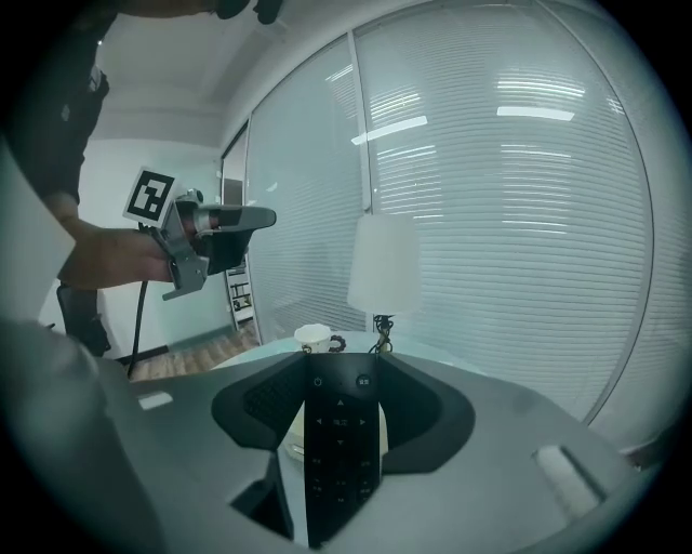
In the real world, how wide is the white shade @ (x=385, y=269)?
11.7 centimeters.
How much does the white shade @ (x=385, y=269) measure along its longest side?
16.7 centimeters.
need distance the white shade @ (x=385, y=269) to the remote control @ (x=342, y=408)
21.7 centimeters.
